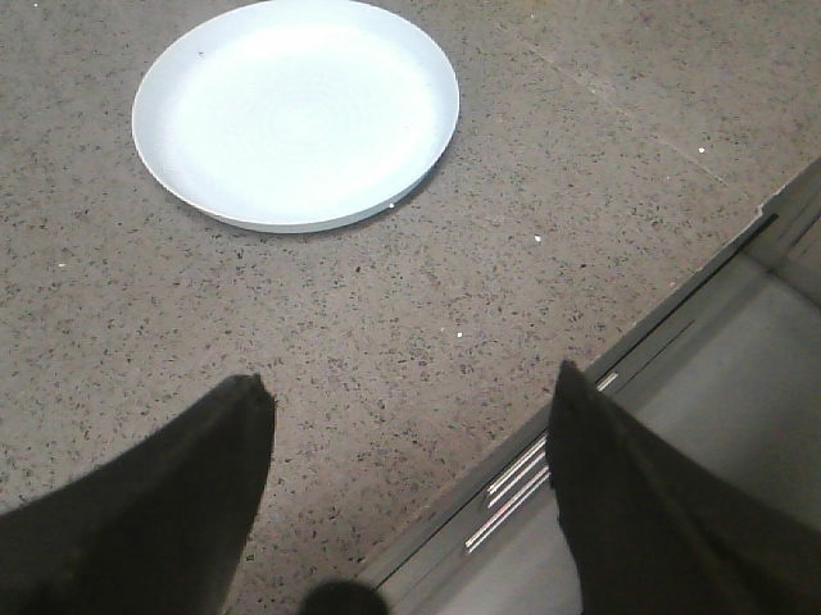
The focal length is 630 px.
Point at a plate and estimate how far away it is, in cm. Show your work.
Position in the image: (291, 115)
Edges: (132, 116), (457, 116)
Span in the image = 457 - 132 = 325 px
Real span ≈ 18.3 cm
Distance from the camera = focal length * real span / span in the image = 630 * 18.3 / 325 = 35.5 cm
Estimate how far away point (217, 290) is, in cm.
31.6
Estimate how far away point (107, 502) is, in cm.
7.3
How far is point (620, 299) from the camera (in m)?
0.314
